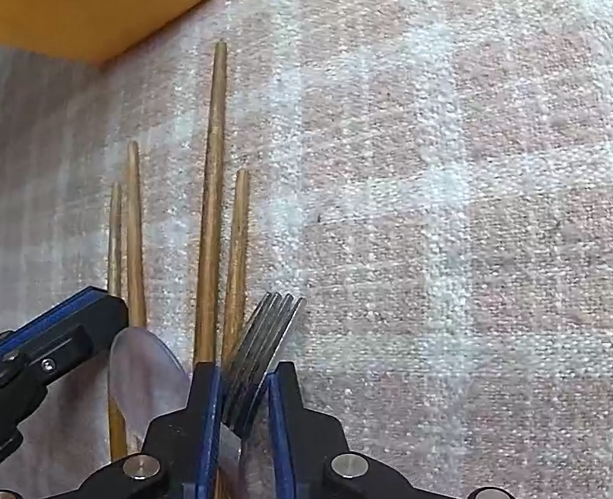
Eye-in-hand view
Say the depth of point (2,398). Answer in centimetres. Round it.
12
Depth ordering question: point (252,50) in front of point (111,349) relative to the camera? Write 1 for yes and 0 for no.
1
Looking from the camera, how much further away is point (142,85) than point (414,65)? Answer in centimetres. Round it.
7
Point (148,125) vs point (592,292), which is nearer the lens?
point (592,292)
